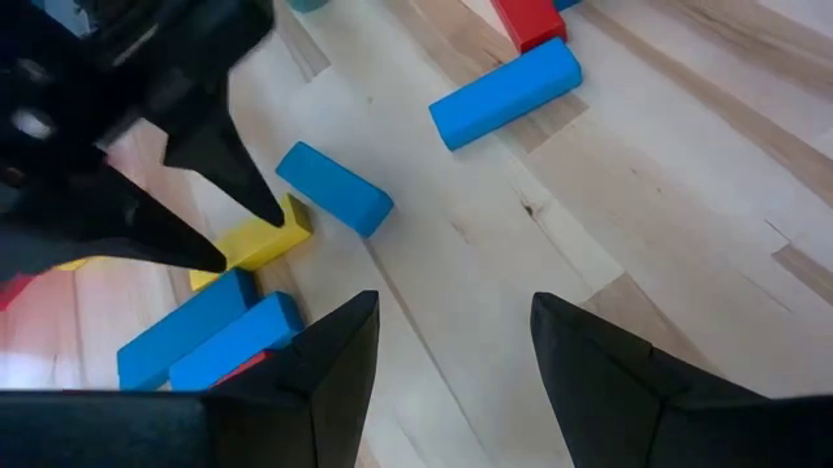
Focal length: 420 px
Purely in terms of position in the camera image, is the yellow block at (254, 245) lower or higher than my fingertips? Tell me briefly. The yellow block at (254, 245) is higher in the camera image.
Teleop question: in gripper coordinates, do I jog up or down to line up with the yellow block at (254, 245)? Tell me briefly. Move the gripper down.
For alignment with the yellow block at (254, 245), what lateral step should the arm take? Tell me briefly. 103 millimeters left or so.
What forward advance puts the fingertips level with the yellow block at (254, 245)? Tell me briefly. Close to 122 millimeters.
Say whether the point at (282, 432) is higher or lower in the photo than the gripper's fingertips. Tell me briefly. The point at (282, 432) is lower in the photo.
